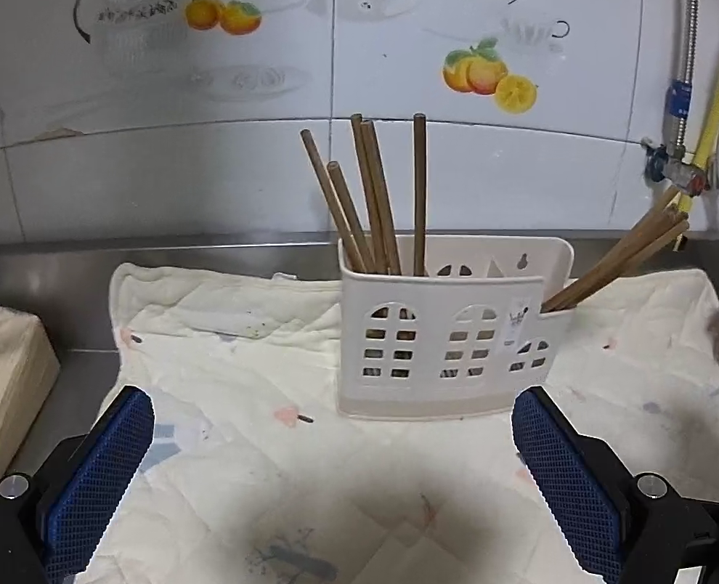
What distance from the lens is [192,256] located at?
0.384 meters

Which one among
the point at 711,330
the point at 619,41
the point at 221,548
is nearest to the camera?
the point at 221,548

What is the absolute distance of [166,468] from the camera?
29.9cm

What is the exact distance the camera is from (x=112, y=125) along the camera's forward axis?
33.6cm

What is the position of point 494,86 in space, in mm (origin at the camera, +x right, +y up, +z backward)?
(128, 188, -371)

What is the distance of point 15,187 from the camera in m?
0.345

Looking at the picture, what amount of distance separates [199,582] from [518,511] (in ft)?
0.748

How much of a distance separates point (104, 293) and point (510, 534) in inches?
16.24

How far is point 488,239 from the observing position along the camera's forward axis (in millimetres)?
356

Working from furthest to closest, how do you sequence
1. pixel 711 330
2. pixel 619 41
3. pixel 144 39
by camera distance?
pixel 711 330 > pixel 619 41 > pixel 144 39

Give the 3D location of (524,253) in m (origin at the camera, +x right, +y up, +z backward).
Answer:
(0.142, 0.031, -0.365)

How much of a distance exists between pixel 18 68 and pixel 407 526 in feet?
1.665

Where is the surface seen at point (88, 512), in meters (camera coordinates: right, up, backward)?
(-0.053, -0.045, -0.070)

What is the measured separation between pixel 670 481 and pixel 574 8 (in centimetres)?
44.5

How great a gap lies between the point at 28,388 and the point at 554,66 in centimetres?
58.4

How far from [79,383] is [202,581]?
0.251 meters

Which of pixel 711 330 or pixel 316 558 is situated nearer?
pixel 316 558

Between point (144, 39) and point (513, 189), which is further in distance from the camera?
point (513, 189)

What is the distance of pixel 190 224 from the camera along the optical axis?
0.399 m

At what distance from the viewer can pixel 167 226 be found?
397mm

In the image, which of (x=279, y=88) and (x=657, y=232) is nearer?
(x=657, y=232)

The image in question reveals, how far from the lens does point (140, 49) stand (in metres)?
0.306

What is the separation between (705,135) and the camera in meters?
0.405
